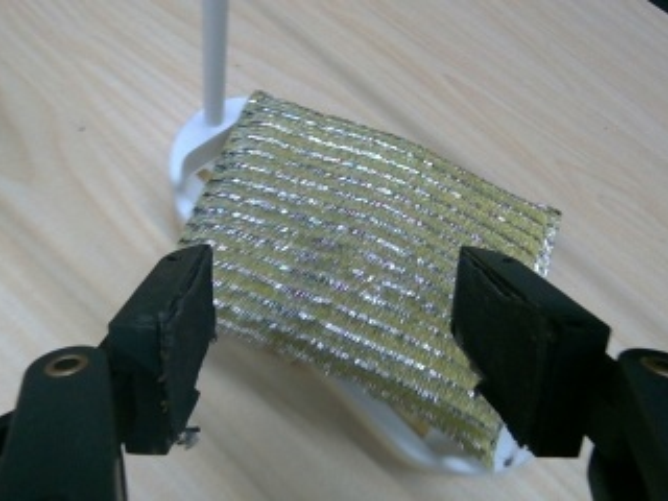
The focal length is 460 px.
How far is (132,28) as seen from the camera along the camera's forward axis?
0.714ft

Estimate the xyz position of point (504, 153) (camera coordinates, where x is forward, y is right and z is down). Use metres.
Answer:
(0.238, 0.086, -0.049)

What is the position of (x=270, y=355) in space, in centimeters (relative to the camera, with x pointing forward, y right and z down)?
(16.8, -2.4, 3.9)

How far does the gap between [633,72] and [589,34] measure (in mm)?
35

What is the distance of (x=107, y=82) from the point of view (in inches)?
7.94

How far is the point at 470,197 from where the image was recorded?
0.543 feet

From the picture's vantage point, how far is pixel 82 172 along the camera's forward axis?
181 millimetres

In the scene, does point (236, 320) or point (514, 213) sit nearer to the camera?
point (236, 320)

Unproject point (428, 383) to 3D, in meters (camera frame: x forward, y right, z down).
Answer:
(0.136, 0.028, 0.039)

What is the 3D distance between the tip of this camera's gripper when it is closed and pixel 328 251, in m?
0.034

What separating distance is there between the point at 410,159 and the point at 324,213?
0.039 metres

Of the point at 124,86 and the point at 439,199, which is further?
the point at 124,86

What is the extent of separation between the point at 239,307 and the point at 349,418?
2.43 inches

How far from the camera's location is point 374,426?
0.521ft

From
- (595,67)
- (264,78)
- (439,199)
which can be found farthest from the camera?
(595,67)

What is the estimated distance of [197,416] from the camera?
15.4 cm

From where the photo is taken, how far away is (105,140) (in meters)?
0.189

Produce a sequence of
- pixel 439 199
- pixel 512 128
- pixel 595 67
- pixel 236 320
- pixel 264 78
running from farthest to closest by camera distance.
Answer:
pixel 595 67 → pixel 512 128 → pixel 264 78 → pixel 439 199 → pixel 236 320

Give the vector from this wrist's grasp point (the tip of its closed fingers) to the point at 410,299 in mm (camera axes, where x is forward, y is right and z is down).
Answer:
(32, 25, 9)

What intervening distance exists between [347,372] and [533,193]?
0.147 meters

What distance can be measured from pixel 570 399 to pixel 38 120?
0.708ft

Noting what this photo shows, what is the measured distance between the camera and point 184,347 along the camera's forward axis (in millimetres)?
76

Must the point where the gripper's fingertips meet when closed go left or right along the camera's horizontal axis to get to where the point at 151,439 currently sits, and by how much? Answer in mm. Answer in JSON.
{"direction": "left", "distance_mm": 28}

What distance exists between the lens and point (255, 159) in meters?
0.158

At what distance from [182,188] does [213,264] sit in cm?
4.0

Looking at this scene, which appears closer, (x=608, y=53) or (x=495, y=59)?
(x=495, y=59)

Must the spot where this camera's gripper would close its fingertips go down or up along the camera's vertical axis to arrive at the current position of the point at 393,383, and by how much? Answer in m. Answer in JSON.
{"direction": "down", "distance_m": 0.033}
